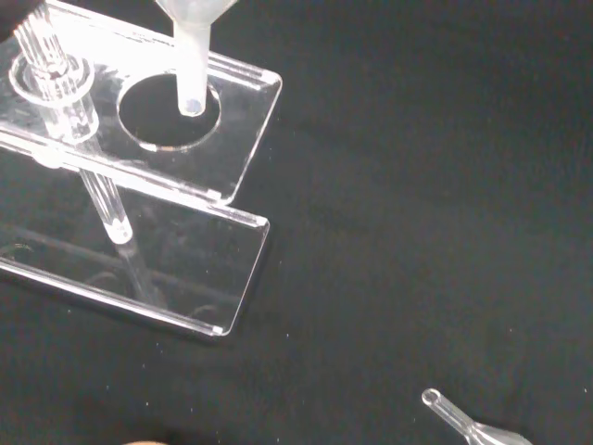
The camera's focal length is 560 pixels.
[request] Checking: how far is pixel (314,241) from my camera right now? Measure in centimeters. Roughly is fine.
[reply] 43 centimeters
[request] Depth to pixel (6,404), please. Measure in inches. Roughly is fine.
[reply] 14 inches
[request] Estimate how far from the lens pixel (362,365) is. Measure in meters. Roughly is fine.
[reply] 0.39 meters
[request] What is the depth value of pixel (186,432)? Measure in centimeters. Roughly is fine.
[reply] 37 centimeters
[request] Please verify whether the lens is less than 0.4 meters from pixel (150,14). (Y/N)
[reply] N
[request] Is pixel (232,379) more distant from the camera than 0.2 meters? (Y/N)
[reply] Y
